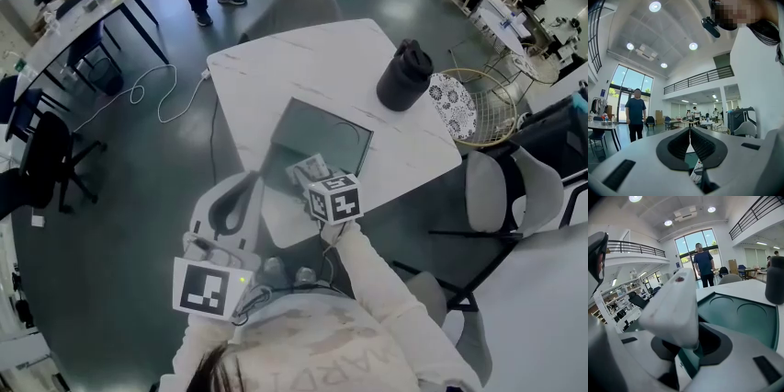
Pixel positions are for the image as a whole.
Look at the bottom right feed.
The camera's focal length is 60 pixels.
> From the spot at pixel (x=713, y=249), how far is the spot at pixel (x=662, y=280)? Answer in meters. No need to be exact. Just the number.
5.37
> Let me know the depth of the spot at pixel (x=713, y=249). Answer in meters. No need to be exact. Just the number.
3.98
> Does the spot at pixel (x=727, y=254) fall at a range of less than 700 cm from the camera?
yes
